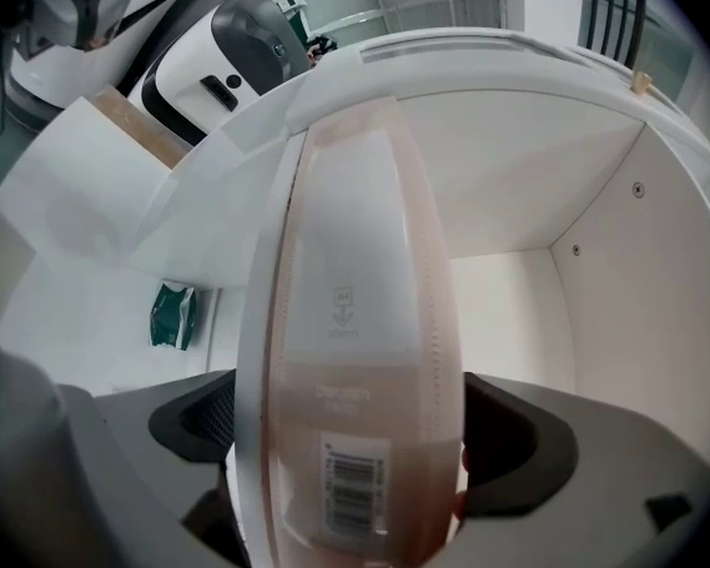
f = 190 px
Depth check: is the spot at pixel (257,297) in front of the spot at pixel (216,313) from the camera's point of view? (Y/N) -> Y.
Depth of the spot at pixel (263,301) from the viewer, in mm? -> 76 mm.
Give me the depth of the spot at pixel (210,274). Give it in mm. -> 339 mm.
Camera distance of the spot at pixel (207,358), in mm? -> 376 mm.
